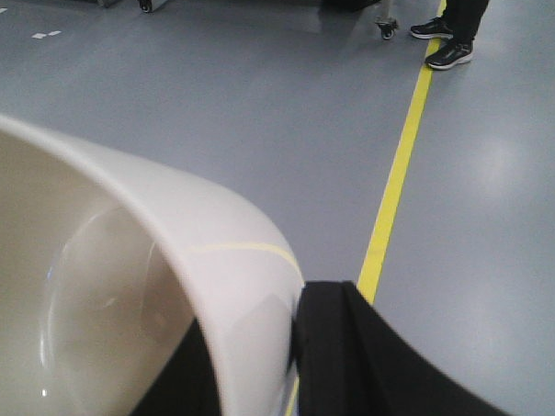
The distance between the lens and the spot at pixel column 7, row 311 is 153 mm.
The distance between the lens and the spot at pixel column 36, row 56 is 2242 mm.
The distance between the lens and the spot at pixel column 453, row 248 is 1372 mm.
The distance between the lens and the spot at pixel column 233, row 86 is 2000 mm.
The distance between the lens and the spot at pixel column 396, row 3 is 2532 mm.
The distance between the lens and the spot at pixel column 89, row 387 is 159 mm.
